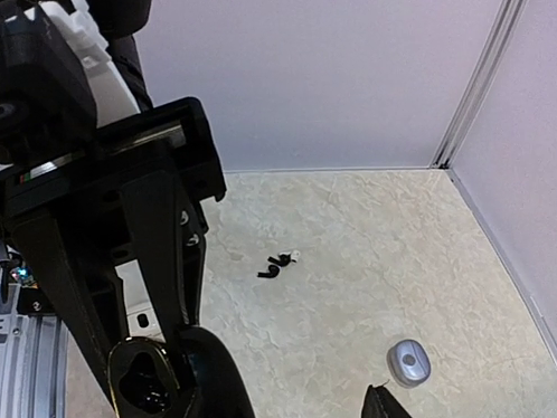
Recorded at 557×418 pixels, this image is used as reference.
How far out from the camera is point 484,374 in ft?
1.486

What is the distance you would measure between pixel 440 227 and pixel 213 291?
41.3 cm

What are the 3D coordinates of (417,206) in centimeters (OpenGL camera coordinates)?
(25.8, 0.5, -67.7)

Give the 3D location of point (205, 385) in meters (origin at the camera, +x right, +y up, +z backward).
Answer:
(-0.021, -0.050, -0.099)

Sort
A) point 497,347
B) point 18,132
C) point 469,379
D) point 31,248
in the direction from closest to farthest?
point 18,132 → point 31,248 → point 469,379 → point 497,347

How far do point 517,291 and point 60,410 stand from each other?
71.2 cm

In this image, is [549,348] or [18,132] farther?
[549,348]

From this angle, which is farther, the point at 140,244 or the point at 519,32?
the point at 519,32

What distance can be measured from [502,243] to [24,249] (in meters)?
0.742

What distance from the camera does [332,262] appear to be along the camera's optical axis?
1.849ft

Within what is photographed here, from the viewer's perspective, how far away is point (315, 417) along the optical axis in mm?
399

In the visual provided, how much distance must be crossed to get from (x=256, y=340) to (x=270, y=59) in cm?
41.8

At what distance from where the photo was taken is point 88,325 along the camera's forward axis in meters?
0.114

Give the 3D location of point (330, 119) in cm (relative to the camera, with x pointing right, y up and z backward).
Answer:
(9.6, 16.6, -68.7)

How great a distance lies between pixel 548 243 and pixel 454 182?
258 millimetres

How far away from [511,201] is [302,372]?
0.495 m

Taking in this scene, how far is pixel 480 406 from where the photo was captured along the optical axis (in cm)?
42.0

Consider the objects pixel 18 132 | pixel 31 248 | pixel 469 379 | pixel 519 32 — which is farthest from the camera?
pixel 519 32

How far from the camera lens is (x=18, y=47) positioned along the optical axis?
56mm

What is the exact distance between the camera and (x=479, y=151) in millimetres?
700

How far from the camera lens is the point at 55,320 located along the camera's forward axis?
430mm

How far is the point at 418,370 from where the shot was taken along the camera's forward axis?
0.427 meters

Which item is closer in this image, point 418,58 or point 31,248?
point 31,248
